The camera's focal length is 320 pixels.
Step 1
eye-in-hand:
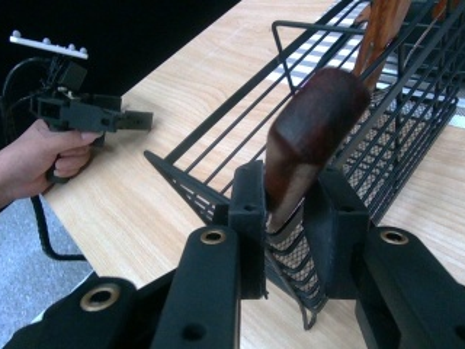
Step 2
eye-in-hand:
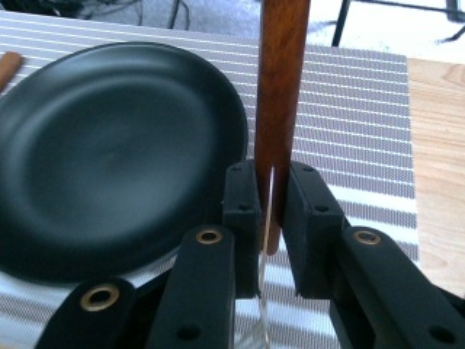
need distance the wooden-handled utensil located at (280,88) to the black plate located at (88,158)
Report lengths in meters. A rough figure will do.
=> approximately 0.21 m
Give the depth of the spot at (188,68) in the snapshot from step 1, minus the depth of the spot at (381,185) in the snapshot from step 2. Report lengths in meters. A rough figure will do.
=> 0.28 m
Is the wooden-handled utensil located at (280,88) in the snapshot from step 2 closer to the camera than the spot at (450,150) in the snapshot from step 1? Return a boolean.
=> true
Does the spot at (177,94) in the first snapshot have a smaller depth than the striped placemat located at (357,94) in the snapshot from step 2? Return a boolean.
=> false
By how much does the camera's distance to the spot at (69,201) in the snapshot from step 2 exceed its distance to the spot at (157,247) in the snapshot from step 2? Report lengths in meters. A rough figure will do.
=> approximately 0.04 m
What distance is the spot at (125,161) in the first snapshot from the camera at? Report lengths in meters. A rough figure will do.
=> approximately 0.41 m
